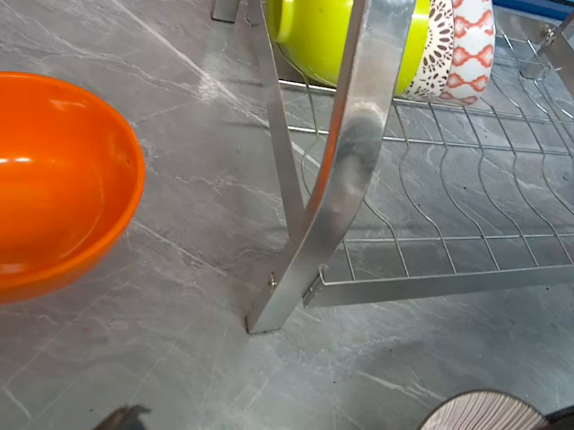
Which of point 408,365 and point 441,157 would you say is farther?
point 441,157

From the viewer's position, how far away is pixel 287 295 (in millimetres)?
248

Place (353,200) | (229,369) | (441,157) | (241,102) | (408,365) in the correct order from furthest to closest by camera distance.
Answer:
(441,157), (241,102), (408,365), (229,369), (353,200)

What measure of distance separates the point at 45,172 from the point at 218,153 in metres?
0.106

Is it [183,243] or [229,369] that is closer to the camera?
[229,369]

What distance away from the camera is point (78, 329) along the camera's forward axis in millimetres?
265

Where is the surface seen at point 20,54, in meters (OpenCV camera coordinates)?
(-0.173, -0.102, 0.339)

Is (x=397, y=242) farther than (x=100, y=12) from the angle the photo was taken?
No

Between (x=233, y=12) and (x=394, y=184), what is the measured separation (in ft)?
0.651

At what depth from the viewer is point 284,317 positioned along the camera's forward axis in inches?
10.73

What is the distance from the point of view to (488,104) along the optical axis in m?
0.476

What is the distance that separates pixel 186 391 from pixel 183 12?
0.289 metres

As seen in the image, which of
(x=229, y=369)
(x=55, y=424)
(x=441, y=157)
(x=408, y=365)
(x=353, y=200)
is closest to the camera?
(x=353, y=200)

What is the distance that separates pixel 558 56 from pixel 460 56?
0.803 feet

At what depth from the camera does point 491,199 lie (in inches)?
15.75

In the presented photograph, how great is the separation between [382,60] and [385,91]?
0.011 m

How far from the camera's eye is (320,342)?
0.294m

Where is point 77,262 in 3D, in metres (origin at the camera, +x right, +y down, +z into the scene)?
(-0.086, 0.017, 0.220)

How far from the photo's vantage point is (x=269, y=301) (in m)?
0.250

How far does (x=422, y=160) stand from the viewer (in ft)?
1.311

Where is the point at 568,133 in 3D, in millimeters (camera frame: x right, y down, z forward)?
(337, -91, 497)

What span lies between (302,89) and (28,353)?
25.7 cm

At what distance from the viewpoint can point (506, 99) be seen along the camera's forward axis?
1.613 ft
